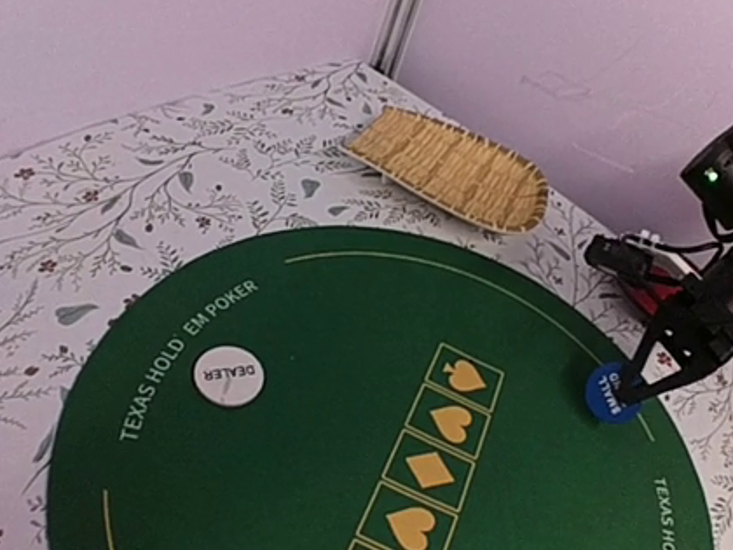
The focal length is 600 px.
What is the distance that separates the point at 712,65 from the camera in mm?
558

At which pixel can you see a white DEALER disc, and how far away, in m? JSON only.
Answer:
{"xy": [229, 376], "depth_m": 0.389}

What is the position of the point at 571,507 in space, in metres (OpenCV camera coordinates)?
(0.143, 0.163, 0.379)

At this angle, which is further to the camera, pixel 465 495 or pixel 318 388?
pixel 318 388

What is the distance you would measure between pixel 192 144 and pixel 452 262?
0.282 metres

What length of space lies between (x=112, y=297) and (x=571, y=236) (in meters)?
0.470

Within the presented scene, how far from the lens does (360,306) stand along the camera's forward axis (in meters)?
0.469

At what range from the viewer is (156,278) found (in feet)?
1.433

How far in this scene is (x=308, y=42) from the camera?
72.1 centimetres

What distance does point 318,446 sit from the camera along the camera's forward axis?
0.370m

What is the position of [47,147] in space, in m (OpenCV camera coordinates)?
(-0.310, -0.125, 0.514)

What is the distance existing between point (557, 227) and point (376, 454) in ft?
1.212

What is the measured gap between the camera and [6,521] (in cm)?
27.9

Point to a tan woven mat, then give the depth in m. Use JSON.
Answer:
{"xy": [451, 168], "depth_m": 0.640}

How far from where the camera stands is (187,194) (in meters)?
0.515

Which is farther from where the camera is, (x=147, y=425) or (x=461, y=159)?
(x=461, y=159)

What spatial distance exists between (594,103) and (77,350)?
0.623 metres

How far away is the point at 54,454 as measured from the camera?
1.037 ft

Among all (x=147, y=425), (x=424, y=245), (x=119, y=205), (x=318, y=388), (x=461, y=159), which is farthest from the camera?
(x=461, y=159)
